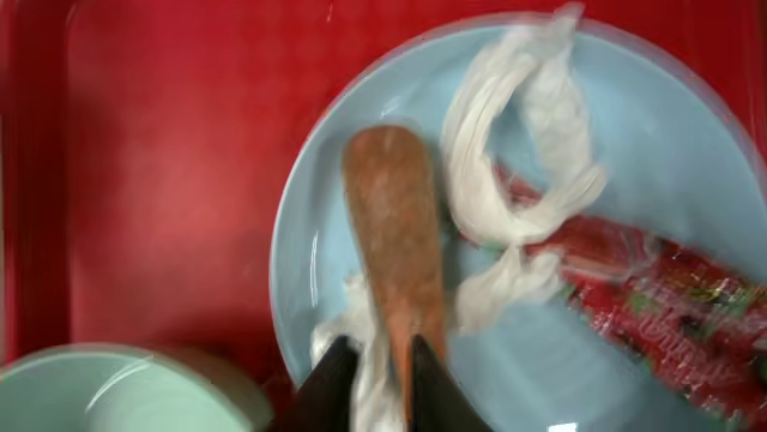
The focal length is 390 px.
The lateral correction needed for the pale-green bowl at [83, 390] is to the left.
The picture puts the light-blue plate at [671, 216] at a depth of 15 centimetres.
To be in line with the light-blue plate at [671, 216], the fingertips should slide 11 centimetres right.
Measured at the fingertips, my distance to the red wrapper at [671, 299] is 12 centimetres.
Only counting the approach direction, the pale-green bowl at [83, 390] is forward of the fingertip plane by 3 centimetres.
